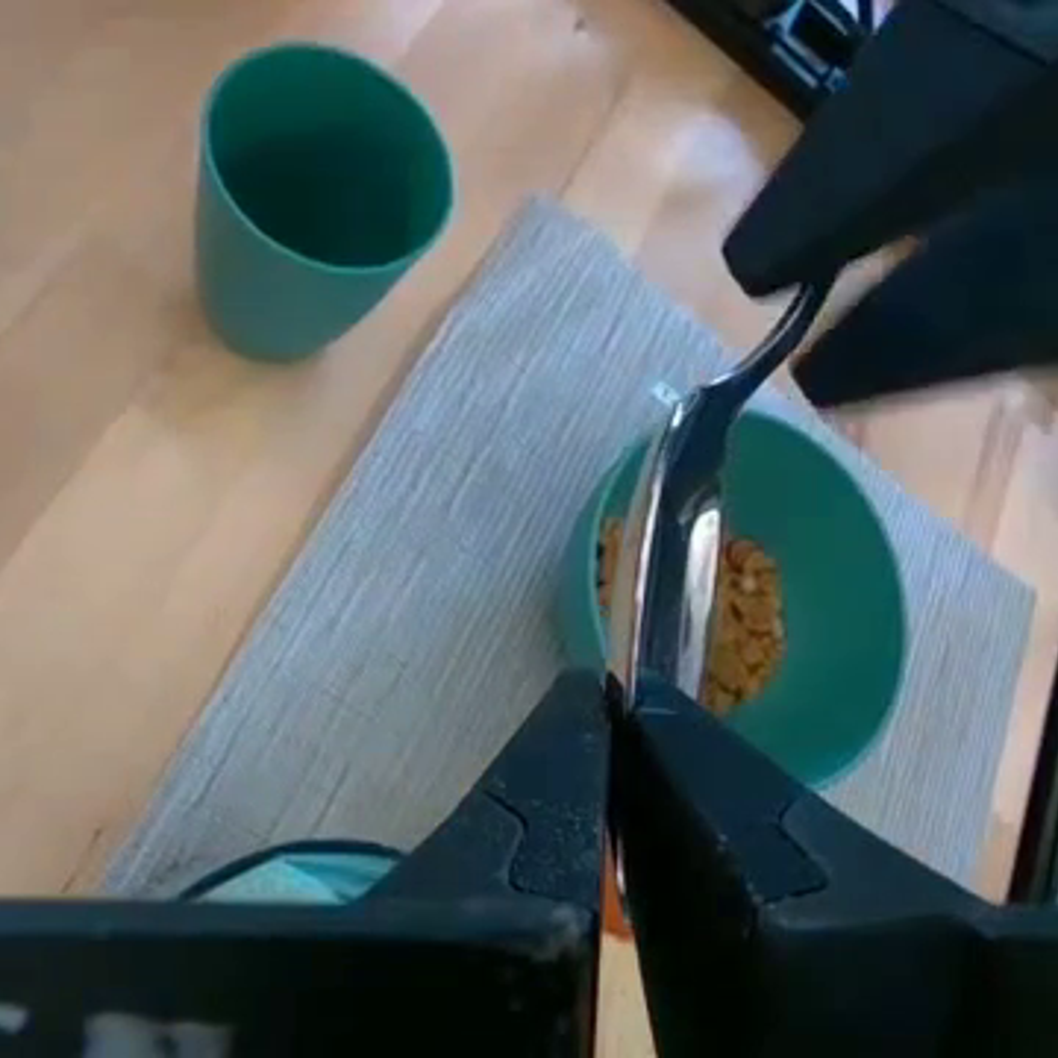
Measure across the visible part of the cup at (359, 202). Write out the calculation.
Physical span: about 8.0 cm
Opposite edges: (198, 202), (451, 202)
Span in pixels = 451 - 198 = 253 px
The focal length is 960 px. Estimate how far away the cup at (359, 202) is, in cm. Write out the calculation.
Distance = focal length * physical span / span in pixels = 960 * 8.0 / 253 = 30.4 cm
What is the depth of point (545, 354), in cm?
43.1
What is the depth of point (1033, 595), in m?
0.537
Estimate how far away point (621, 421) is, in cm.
44.0
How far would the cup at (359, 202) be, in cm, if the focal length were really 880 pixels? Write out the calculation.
Distance = focal length * physical span / span in pixels = 880 * 8.0 / 253 = 27.8 cm
